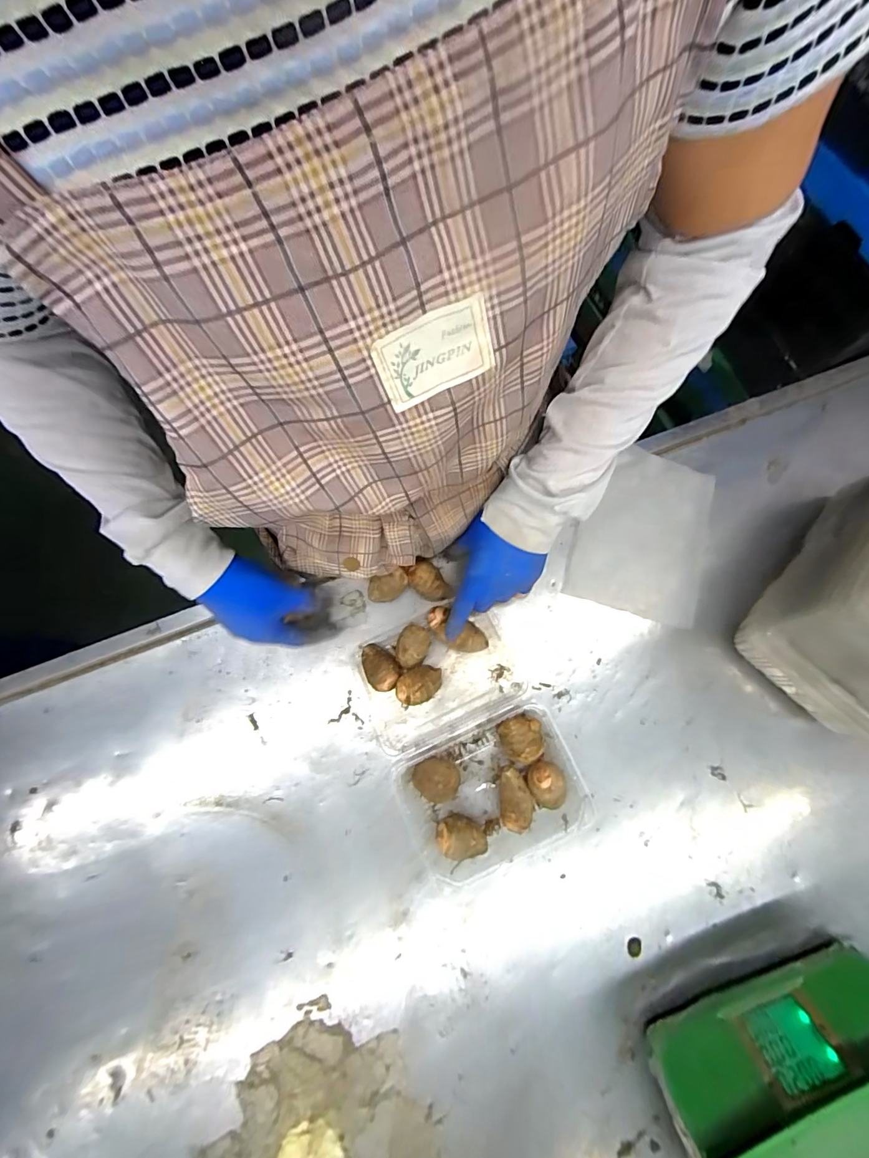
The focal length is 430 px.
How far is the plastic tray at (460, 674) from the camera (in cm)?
47.7
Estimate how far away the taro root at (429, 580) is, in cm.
50.1
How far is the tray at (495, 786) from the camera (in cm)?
45.2
